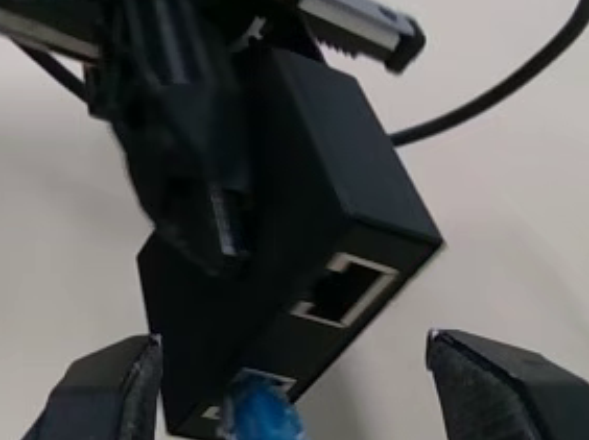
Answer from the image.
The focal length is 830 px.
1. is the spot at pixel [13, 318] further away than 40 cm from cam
No.
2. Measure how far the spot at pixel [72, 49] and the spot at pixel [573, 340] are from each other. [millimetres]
197 mm.
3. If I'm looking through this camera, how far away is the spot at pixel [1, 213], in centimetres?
30.1 cm.
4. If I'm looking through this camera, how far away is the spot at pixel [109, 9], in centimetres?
16.1 cm.
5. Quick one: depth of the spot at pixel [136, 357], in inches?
3.4 in.
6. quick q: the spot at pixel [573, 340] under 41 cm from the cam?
Yes.
